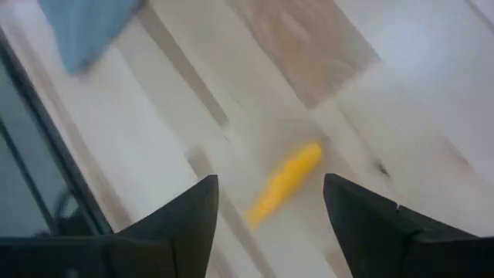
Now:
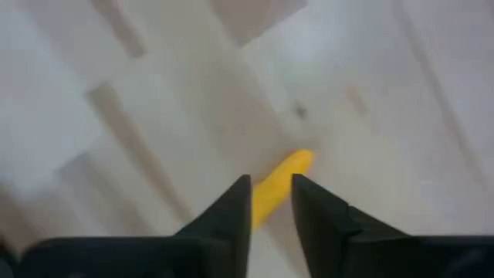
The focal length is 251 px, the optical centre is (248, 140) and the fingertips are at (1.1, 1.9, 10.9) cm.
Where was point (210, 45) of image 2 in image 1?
[283, 110]
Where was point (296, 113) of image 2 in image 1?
[376, 169]
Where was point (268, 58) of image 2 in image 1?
[339, 117]
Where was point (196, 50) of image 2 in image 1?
[270, 115]
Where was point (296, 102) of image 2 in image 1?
[373, 156]
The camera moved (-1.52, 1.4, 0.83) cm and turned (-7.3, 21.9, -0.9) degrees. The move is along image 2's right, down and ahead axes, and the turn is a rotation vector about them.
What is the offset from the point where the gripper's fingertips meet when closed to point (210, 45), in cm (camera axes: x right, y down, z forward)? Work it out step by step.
In image 1: (283, 110)
Lens distortion: small
With the camera's turn undone = (283, 110) rotated by (7.3, -21.9, 0.9) degrees = (186, 75)
Disparity in y = 75 - 45 = 30 px
Pixels from centre = 75 - 140 = -65 px
Depth = (focal length * move down - pixels from centre * move ahead) / disparity = (251 * 1.4 - (-65) * 0.83) / 30 = (351.4 - (-53.95)) / 30 = 405.35 / 30 = 13.5 cm
Right of the camera = (x - centre x) * depth / focal length = (210 - 248) * 13.5 / 251 = -2.0 cm
Down from the camera = (y - centre y) * depth / focal length = (45 - 140) * 13.5 / 251 = -5.1 cm
From the fingertips = (right, down, depth) - fingertips = (-2.0, -5.1, 13.5) - (1.1, 1.9, 10.9) = (-3.1, -7.0, 2.6) cm
If I closed now, would that point be between the fingertips? no
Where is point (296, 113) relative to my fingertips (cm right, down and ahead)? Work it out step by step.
In image 1: (376, 169)
Lens distortion: small
With the camera's turn undone = (376, 169) rotated by (7.3, -21.9, 0.9) degrees = (270, 136)
Disparity in x = 270 - 296 = -26 px
Pixels from centre = 270 - 248 = 22 px
Depth = (focal length * move right - pixels from centre * move ahead) / disparity = (251 * (-1.52) - 22 * 0.83) / (-26) = (-381.52 - 18.26) / (-26) = -399.78 / (-26) = 15.4 cm
Right of the camera = (x - centre x) * depth / focal length = (296 - 248) * 15.4 / 251 = 2.9 cm
Down from the camera = (y - centre y) * depth / focal length = (113 - 140) * 15.4 / 251 = -1.7 cm
From the fingertips = (right, down, depth) - fingertips = (2.9, -1.7, 15.4) - (1.1, 1.9, 10.9) = (1.8, -3.6, 4.5) cm
If I closed now, would that point be between the fingertips? no
